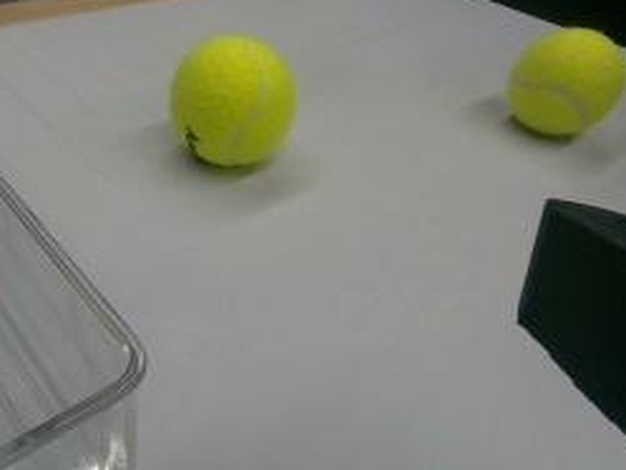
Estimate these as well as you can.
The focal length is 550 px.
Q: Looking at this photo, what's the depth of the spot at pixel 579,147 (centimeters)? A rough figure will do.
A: 40 cm
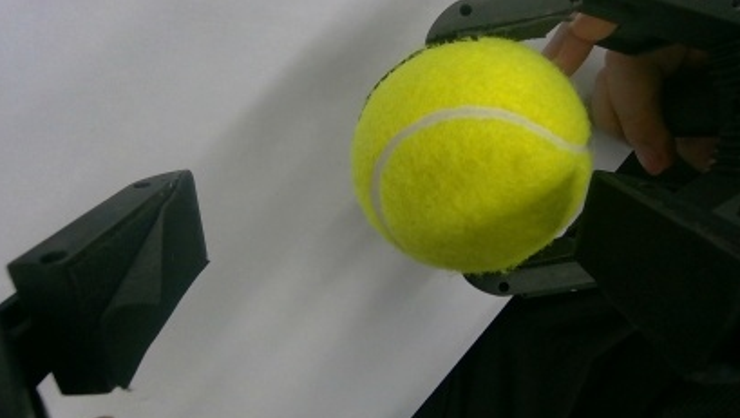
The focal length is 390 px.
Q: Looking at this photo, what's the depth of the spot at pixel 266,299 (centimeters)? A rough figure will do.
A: 18 cm
